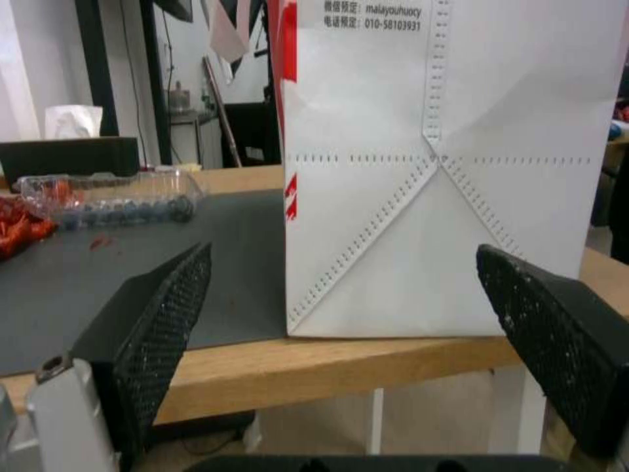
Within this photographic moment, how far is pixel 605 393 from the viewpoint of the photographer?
6.7 cm

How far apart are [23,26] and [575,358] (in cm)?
104.3

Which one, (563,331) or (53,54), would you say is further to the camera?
(53,54)

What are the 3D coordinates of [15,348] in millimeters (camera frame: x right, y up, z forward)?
(-232, -66, 243)

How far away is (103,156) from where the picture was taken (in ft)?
2.192

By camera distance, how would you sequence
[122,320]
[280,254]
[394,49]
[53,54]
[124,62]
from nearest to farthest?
[122,320]
[394,49]
[280,254]
[53,54]
[124,62]

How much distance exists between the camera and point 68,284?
0.328 metres

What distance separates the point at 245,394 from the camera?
0.199m

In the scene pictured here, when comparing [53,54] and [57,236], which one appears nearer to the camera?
[57,236]

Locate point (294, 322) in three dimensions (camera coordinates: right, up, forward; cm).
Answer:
(-1.4, -4.4, 21.1)

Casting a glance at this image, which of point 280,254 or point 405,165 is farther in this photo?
point 280,254

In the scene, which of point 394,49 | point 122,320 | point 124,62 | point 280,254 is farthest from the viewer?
point 124,62

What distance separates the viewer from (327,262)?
0.200 meters

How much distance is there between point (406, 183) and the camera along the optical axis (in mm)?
189

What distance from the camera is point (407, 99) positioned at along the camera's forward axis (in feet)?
0.580

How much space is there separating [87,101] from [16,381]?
0.933m

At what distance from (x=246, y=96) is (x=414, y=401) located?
209.9 centimetres

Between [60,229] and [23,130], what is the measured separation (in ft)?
1.416

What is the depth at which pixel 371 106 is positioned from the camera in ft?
0.582

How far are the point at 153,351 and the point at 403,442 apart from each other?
1236mm

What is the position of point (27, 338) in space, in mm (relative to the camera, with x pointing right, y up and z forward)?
(-233, -63, 254)

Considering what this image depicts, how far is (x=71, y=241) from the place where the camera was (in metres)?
0.422

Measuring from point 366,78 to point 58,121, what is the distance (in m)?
0.789
